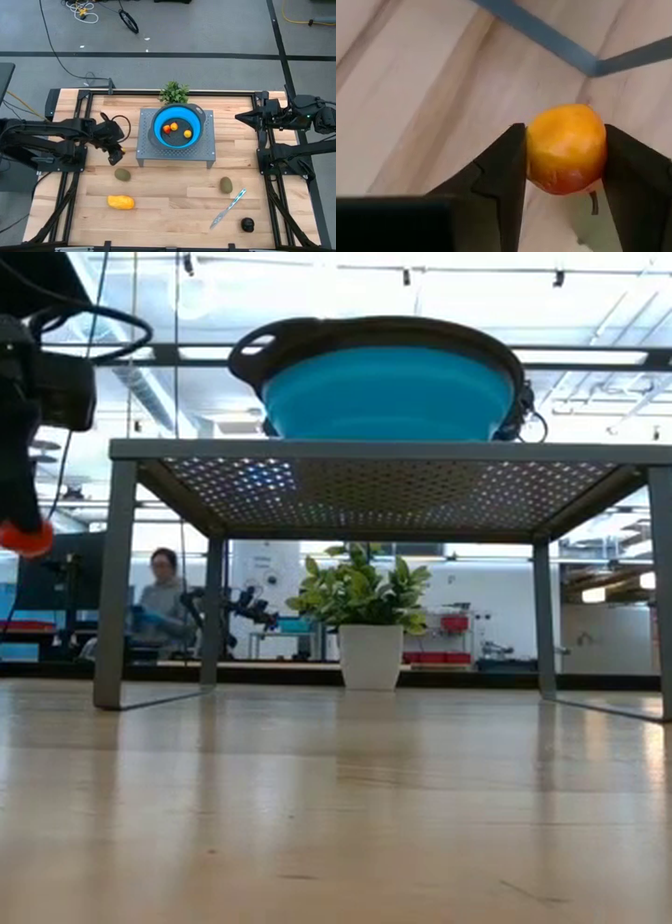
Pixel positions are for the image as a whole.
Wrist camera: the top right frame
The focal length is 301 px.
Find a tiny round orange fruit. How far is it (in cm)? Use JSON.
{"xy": [566, 148], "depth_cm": 9.1}
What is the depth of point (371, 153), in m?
0.179
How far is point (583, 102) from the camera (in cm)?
22.2
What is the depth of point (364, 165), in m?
0.178
